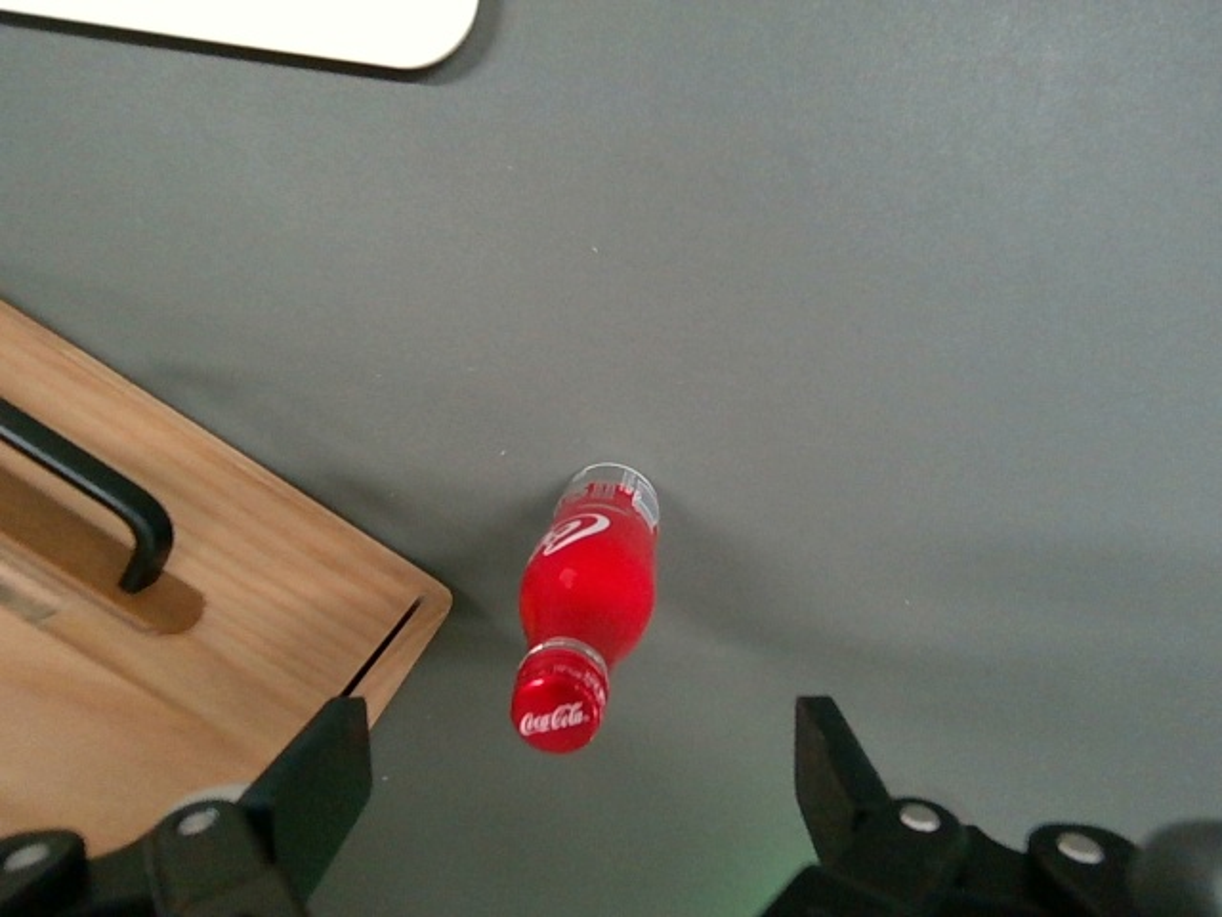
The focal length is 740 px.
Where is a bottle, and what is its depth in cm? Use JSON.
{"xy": [587, 581], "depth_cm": 26.4}
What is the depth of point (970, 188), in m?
0.339
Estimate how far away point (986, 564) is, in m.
0.387
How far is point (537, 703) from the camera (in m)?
0.213
